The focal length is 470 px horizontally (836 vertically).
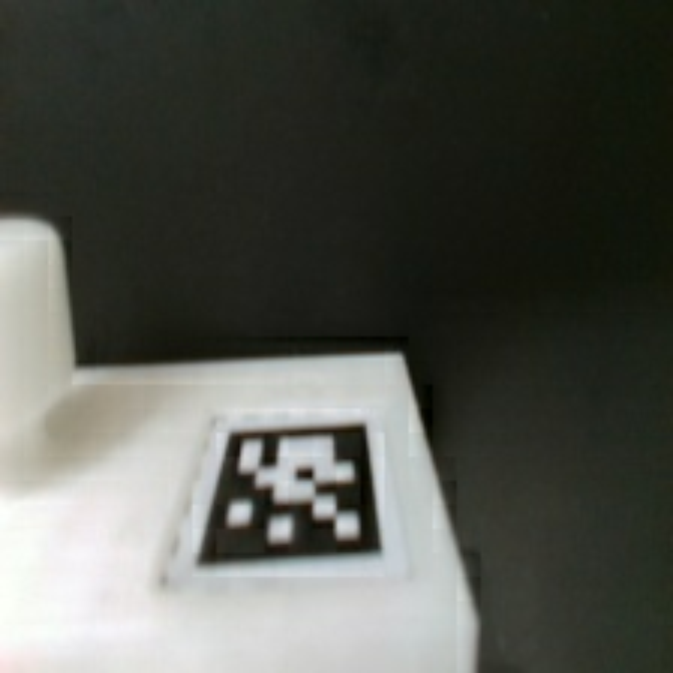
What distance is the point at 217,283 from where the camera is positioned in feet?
0.29

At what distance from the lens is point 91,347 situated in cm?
9.0

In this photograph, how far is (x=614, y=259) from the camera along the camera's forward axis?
92mm

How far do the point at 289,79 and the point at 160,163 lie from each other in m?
0.03

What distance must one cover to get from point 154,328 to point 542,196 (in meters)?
0.07

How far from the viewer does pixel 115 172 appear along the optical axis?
8.5 cm

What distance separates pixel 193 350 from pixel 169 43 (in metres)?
0.03

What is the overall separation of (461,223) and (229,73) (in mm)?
45

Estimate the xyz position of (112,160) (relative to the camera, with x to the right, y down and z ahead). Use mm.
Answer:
(-41, -17, 85)

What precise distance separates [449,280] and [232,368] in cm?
4.2

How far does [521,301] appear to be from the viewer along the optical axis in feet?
0.30

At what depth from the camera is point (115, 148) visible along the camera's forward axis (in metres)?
0.09

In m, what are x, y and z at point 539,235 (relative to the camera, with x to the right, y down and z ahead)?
(0.038, -0.010, 0.091)

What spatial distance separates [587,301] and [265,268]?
63mm

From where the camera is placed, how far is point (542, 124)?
8.8 centimetres

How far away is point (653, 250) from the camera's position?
0.304 feet

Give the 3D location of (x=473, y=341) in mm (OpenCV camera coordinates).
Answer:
(26, 1, 93)

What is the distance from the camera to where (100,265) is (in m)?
0.09
